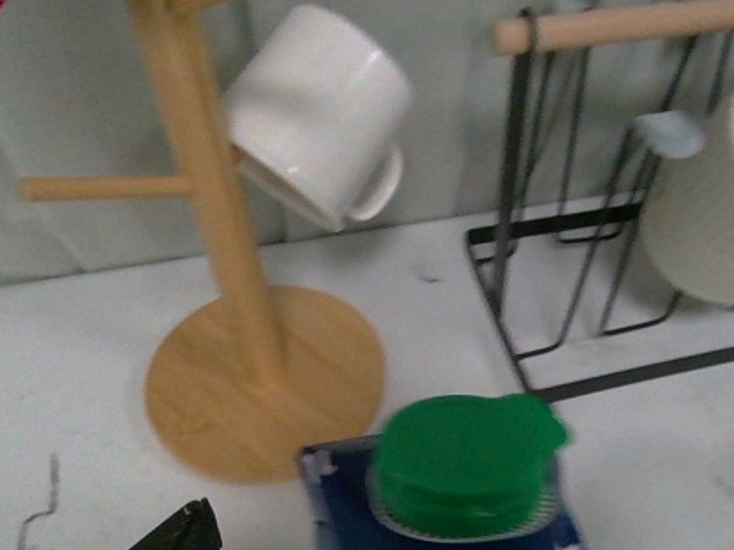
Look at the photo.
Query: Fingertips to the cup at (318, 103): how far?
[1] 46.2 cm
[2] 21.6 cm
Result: 2
